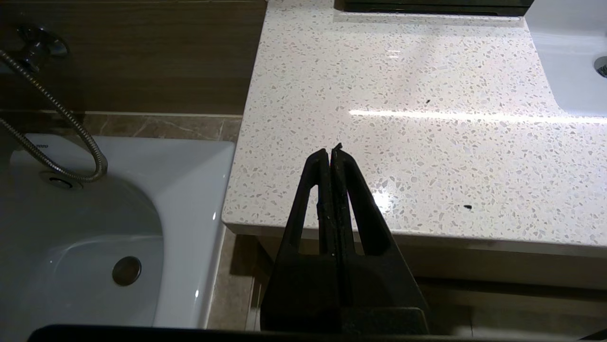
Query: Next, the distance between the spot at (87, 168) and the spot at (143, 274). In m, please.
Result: Best guess: 0.260 m.
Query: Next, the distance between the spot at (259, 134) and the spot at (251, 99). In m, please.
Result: Best guess: 0.047 m.
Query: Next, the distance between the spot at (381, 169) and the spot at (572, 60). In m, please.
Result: Best guess: 0.252 m.
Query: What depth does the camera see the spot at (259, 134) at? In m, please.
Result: Estimated at 0.312 m.
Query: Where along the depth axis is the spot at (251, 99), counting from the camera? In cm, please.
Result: Roughly 33.2 cm.
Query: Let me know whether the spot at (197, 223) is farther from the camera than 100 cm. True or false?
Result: False.
